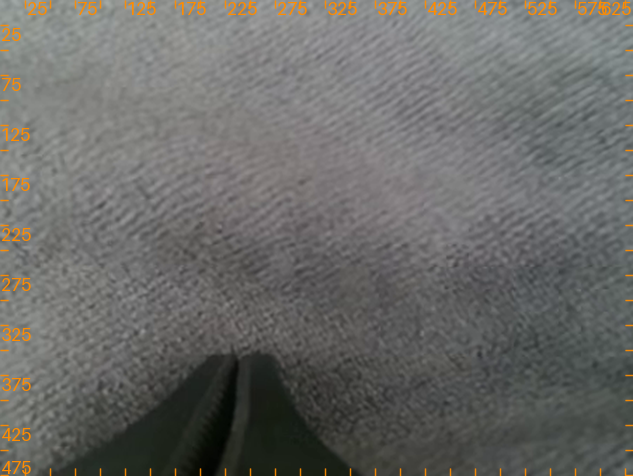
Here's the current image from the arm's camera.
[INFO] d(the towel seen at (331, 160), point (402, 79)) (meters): 0.033
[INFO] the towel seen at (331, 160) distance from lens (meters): 0.161
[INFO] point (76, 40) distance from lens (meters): 0.170
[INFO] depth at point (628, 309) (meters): 0.154
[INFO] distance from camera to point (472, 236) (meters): 0.156
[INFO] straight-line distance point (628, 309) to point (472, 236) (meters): 0.047
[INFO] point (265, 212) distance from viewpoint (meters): 0.159
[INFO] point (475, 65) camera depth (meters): 0.163
